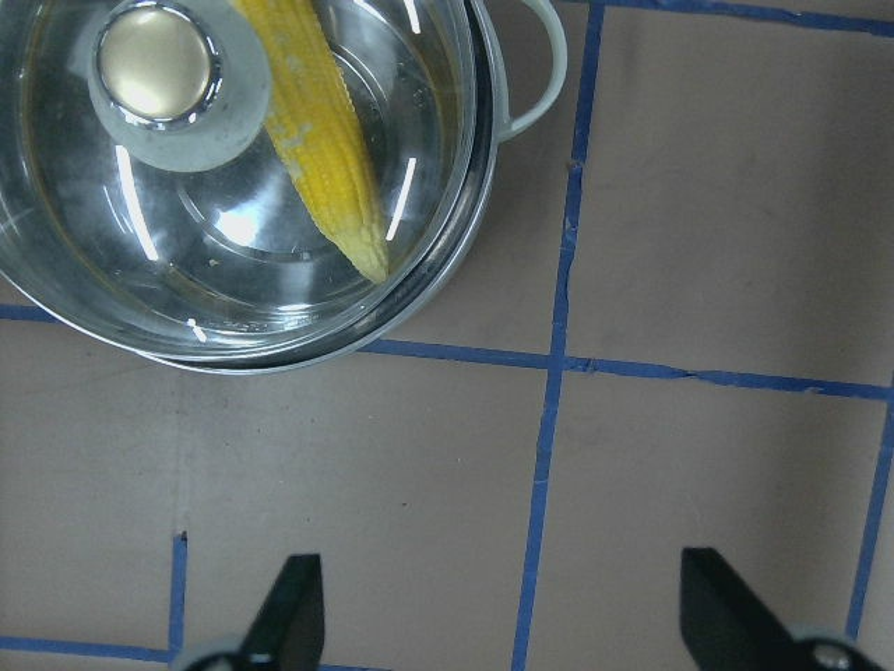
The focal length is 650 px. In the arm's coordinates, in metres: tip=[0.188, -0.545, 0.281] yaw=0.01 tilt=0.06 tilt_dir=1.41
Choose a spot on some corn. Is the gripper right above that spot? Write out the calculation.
Corn: at (314, 132)
Going straight down, the gripper lands at: (464, 400)
Error right in the image ~ -0.075 m
Error up in the image ~ 0.153 m
Image right, in the arm's axes = (cos(yaw), sin(yaw)) = (cos(0.01), sin(0.01)) = (1.000, 0.010)
Image up, in the arm's axes = (-sin(yaw), cos(yaw)) = (-0.010, 1.000)
Move = error right * image right + error up * image up = -0.075 * (1.000, 0.010) + 0.153 * (-0.010, 1.000) = (-0.077, 0.152) m
Target = tip + move = (0.188, -0.545) + (-0.077, 0.152) = (0.111, -0.393) m
Distance to move = sqrt((-0.077)**2 + 0.152**2) = 0.170 m
Lined up (within 0.02 m)? 0.170 >= 0.02, so no
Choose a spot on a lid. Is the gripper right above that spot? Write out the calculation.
Lid: at (150, 220)
Going straight down, the gripper lands at: (464, 400)
Error right in the image ~ -0.173 m
Error up in the image ~ 0.115 m
Image right, in the arm's axes = (cos(yaw), sin(yaw)) = (cos(0.01), sin(0.01)) = (1.000, 0.010)
Image up, in the arm's axes = (-sin(yaw), cos(yaw)) = (-0.010, 1.000)
Move = error right * image right + error up * image up = -0.173 * (1.000, 0.010) + 0.115 * (-0.010, 1.000) = (-0.174, 0.113) m
Target = tip + move = (0.188, -0.545) + (-0.174, 0.113) = (0.014, -0.432) m
Distance to move = sqrt((-0.174)**2 + 0.113**2) = 0.207 m
Lined up (within 0.02 m)? 0.207 >= 0.02, so no
